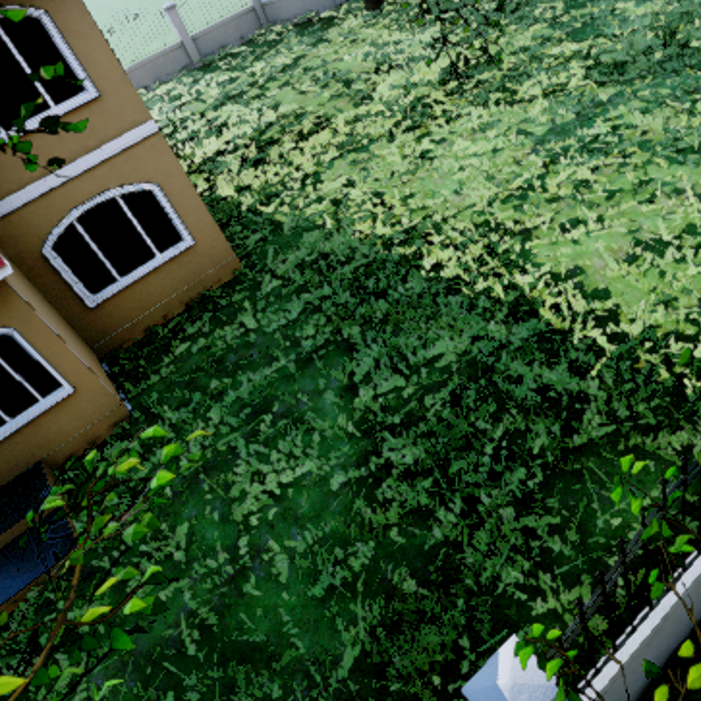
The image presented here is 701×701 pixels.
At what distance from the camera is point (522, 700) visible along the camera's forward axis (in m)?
3.73

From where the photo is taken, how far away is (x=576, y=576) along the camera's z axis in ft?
21.8

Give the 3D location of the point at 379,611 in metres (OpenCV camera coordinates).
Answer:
(0.36, 2.83, 6.86)

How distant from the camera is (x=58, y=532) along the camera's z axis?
370 inches

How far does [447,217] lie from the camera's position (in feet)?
39.1

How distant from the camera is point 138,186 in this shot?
11338mm

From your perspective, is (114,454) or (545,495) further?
(545,495)

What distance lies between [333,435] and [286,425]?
835mm

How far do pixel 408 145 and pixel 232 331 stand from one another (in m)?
6.55

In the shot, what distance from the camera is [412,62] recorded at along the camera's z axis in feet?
59.4

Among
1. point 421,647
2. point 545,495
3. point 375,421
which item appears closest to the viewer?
point 421,647

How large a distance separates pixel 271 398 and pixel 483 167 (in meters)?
6.74

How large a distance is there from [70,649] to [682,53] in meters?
16.2

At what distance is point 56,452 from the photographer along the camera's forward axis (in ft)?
34.5

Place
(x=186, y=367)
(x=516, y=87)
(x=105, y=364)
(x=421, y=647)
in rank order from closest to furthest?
(x=421, y=647) < (x=186, y=367) < (x=105, y=364) < (x=516, y=87)

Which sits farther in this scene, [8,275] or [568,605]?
[8,275]

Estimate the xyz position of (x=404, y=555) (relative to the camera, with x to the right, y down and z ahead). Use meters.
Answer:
(0.70, 2.47, 7.56)

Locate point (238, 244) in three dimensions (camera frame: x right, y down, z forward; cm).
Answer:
(-241, -238, 1404)

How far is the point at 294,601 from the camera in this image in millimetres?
7655

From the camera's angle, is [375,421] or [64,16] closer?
[375,421]

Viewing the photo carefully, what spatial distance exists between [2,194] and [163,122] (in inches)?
488

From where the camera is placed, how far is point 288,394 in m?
9.99

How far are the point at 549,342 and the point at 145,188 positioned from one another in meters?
7.54
